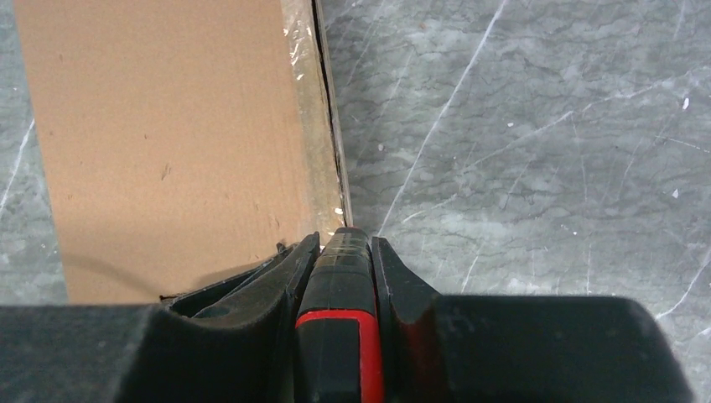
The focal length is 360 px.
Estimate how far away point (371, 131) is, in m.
0.278
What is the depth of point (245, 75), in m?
0.215
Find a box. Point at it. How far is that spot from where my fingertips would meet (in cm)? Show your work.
Where the fingertips would meet: at (348, 245), depth ≈ 14.9 cm
Box: at (186, 117), depth ≈ 21.7 cm
Forward = object depth − fingertip depth = 21.7 − 14.9 = 6.8 cm
Right of the fingertips ≈ -9.9 cm
Down from the fingertips ≈ -6.8 cm
Distance = √(forward² + right² + down²) = √(6.8² + (-9.9)² + (-6.8)²) = 13.8 cm
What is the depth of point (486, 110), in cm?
27.3
